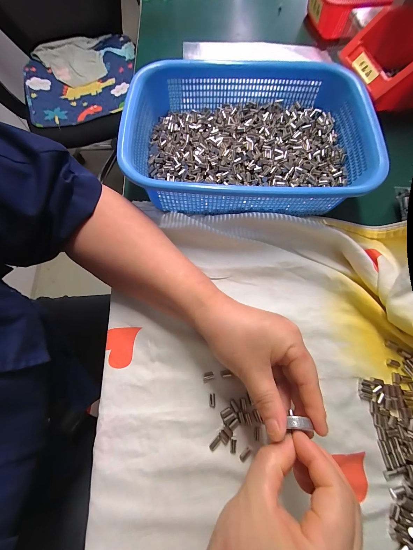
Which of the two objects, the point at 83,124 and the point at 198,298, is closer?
the point at 198,298

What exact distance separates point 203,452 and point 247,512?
0.271ft

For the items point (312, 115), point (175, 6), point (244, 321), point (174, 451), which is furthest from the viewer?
point (175, 6)

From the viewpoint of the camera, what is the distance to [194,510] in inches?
7.71

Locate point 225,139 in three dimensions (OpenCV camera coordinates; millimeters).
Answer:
(25, -179, 297)

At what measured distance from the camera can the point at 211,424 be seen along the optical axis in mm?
219

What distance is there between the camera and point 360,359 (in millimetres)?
238

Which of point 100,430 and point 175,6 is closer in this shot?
point 100,430

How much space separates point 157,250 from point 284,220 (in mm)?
152

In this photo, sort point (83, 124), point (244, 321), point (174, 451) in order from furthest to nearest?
point (83, 124) → point (174, 451) → point (244, 321)

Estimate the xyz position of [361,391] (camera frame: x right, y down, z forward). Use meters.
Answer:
(0.157, 0.118, 0.228)

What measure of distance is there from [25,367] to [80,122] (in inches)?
37.23

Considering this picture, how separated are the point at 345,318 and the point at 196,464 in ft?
0.696

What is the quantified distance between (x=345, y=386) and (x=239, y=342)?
14.2 centimetres

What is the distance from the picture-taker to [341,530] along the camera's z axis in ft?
0.388

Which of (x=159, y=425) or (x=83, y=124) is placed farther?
(x=83, y=124)

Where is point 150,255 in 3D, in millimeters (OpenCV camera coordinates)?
(-52, -18, 209)

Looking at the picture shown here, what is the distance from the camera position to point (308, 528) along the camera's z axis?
122mm

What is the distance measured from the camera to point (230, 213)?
28.0 centimetres

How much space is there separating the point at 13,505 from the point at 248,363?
0.696 feet

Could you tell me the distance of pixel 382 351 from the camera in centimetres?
24.3

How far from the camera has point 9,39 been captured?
0.825 metres

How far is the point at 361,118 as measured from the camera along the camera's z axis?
26.7 cm
